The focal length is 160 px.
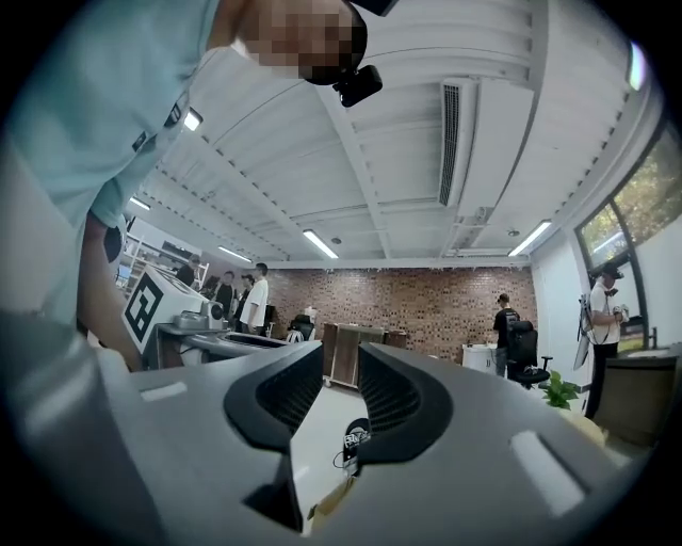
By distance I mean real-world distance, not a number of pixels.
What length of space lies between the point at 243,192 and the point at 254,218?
941 mm

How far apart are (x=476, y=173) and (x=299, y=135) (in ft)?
6.233

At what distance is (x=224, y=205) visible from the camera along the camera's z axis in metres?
2.771

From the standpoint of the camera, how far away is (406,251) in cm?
362.4

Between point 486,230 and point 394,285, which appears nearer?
point 486,230

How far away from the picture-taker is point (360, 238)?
3535mm

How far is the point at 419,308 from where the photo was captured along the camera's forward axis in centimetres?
319.5

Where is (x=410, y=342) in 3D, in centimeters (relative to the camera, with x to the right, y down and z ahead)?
(146.7, 155.6, 302.3)

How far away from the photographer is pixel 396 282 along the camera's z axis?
3590 mm

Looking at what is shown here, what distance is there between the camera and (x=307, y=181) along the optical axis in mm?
2133

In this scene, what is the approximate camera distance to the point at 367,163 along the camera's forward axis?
5.708 ft

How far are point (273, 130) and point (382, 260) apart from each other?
3.334 meters

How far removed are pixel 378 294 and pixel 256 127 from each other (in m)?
3.664

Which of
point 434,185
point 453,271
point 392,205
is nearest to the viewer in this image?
point 434,185

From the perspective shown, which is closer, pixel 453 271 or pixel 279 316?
pixel 453 271

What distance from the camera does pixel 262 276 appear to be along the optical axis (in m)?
2.368

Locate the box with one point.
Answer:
(325, 515)

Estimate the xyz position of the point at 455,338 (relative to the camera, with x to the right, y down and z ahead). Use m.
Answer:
(2.331, 1.428, 2.705)
